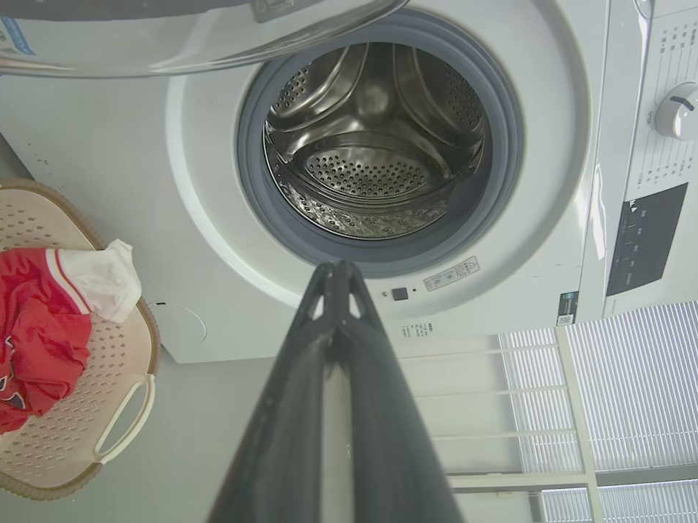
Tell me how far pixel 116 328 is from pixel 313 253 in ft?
0.975

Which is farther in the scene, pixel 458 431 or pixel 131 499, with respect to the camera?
pixel 458 431

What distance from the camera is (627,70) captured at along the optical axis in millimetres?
350

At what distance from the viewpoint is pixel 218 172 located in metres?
0.466

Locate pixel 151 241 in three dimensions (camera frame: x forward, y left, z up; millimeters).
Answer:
(523, 293, 30)

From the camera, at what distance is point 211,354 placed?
26.57 inches

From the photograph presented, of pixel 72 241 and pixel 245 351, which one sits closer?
pixel 72 241

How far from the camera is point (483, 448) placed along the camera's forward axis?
164.3 centimetres

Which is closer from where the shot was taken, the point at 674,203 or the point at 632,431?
the point at 674,203

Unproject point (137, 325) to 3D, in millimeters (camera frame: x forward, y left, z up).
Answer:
(497, 297, -90)

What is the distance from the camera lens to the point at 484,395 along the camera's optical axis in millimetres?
1699

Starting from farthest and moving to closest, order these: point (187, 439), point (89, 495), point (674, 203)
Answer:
1. point (187, 439)
2. point (89, 495)
3. point (674, 203)

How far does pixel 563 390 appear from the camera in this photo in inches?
62.75

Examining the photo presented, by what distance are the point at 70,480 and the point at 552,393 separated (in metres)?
1.762

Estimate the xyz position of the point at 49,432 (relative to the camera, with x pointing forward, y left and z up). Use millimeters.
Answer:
(418, 361, -208)

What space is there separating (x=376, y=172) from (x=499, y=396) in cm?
137.7

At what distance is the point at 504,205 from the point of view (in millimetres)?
460

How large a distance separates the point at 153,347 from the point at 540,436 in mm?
1690

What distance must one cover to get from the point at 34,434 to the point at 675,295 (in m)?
0.889

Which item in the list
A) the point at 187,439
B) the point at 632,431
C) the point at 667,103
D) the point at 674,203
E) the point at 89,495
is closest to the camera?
the point at 667,103

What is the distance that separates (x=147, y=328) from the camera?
1.636ft

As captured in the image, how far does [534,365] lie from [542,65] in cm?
159.1

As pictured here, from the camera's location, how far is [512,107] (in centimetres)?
38.9
